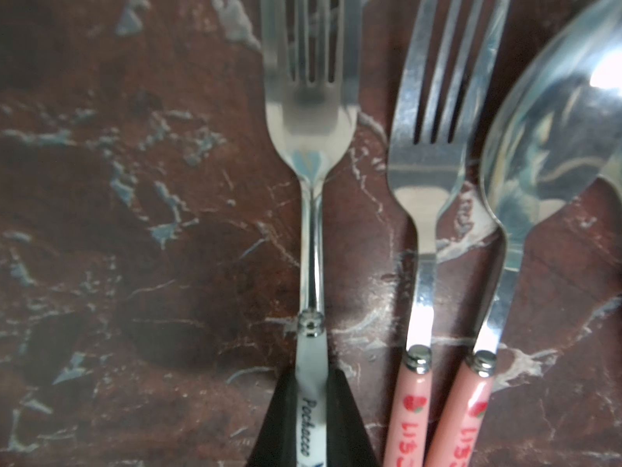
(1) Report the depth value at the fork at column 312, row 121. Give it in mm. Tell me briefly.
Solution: The camera is 68 millimeters from the fork at column 312, row 121.
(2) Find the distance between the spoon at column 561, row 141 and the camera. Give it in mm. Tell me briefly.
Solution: Approximately 65 millimeters.
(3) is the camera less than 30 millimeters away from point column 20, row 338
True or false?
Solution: false
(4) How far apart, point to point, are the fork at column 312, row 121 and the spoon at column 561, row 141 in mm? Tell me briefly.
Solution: About 62 millimeters, straight-line.
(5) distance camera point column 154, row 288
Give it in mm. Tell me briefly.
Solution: Looks like 82 millimeters.
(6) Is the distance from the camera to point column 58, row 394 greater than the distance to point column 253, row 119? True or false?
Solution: true
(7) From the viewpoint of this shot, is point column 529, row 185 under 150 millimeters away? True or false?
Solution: true
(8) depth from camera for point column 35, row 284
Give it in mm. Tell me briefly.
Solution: The depth is 80 millimeters.
